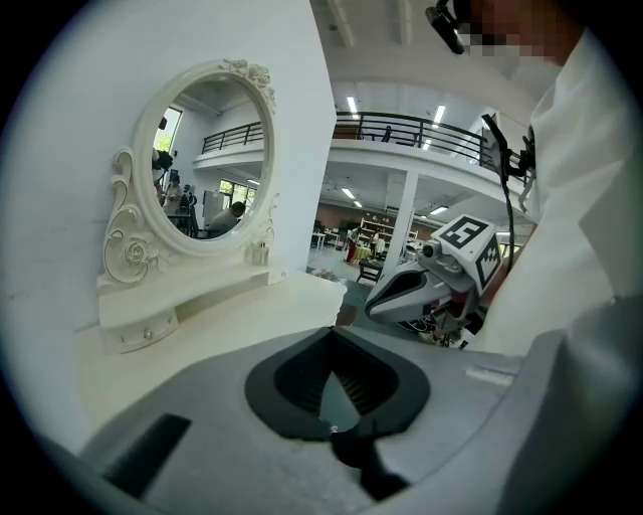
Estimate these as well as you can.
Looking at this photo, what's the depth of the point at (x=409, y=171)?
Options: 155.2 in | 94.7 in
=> 94.7 in
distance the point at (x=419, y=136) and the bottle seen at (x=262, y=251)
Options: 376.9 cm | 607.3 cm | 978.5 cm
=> 376.9 cm
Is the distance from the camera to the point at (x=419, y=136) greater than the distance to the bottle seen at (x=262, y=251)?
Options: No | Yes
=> Yes
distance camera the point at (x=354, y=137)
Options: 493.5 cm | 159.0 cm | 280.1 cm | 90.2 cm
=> 280.1 cm
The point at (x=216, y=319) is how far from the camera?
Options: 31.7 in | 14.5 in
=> 14.5 in
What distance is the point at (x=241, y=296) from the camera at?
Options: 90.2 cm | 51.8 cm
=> 51.8 cm
